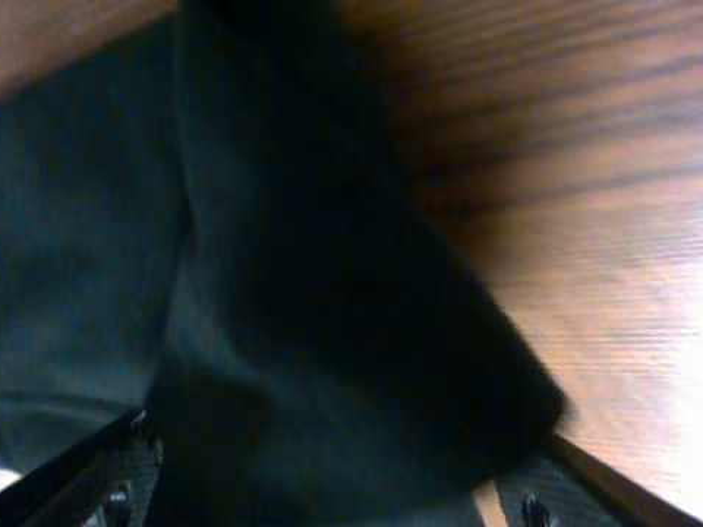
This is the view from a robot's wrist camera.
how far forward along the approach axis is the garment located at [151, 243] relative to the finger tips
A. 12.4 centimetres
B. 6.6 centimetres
B

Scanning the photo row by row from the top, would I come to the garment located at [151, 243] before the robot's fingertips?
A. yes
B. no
A

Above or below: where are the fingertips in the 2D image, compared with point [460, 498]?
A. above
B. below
A

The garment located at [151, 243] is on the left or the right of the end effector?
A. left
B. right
A

